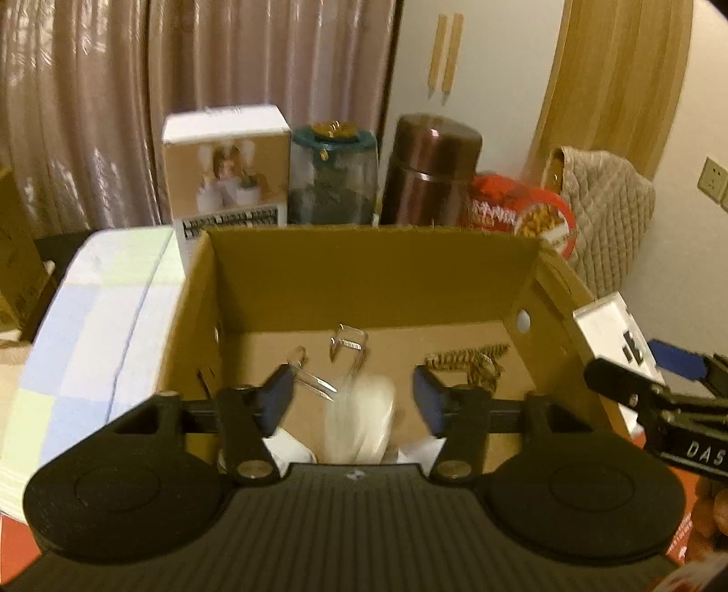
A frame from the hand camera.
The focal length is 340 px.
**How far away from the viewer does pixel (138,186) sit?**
114.9 cm.

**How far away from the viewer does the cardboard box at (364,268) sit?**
30.7 cm.

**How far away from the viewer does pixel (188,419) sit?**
8.8 cm.

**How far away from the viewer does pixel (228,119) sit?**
31.8 cm.

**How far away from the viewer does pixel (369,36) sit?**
99.2 cm.

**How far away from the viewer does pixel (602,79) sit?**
42.1 cm.

